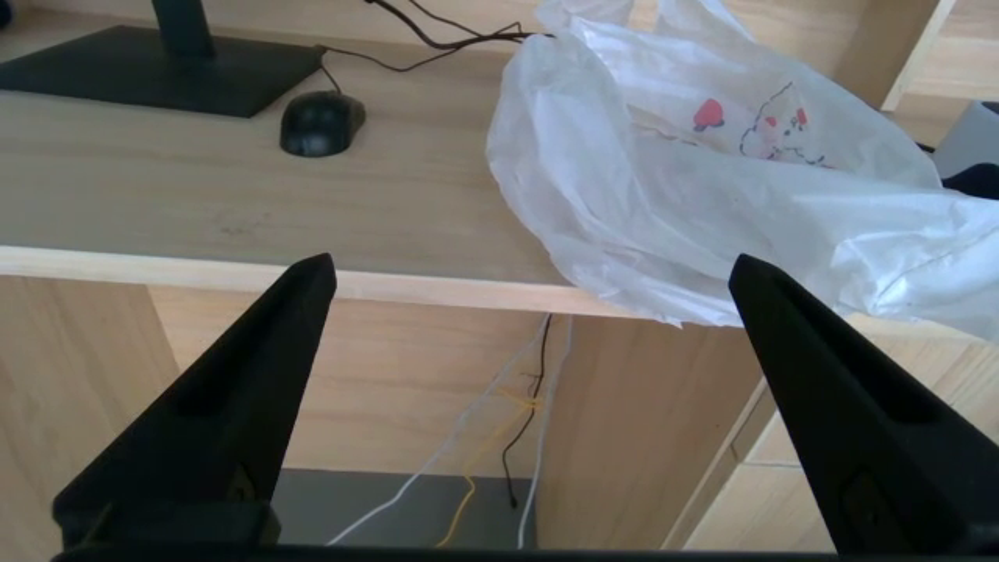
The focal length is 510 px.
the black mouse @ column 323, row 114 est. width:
5.9cm
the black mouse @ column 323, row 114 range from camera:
36.3cm
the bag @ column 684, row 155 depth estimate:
20.6cm
